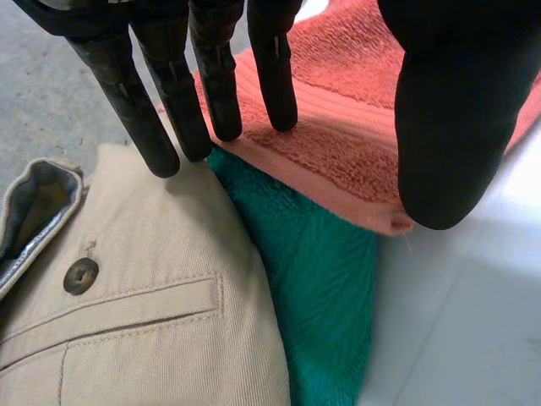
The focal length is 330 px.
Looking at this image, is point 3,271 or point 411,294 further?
point 3,271

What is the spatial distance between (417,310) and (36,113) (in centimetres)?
57.9

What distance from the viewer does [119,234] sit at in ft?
0.48

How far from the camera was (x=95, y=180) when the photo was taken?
17.9 centimetres

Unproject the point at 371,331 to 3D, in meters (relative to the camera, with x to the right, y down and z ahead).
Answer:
(0.037, 0.047, 0.123)

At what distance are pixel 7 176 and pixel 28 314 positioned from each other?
0.45m

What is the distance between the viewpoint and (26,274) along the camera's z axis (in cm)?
16.9

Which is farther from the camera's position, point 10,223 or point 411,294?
point 10,223

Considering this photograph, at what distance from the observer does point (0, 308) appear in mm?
162

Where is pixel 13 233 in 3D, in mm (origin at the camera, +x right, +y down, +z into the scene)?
(-137, 14, 174)

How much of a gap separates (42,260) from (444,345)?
0.18m

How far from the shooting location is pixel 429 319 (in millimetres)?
113

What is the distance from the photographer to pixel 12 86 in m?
0.48

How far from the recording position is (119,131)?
0.55m

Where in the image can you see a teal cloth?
(321,280)

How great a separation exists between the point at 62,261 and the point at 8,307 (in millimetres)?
36

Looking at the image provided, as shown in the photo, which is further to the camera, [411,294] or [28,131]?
[28,131]

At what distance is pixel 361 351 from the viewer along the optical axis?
11.8cm
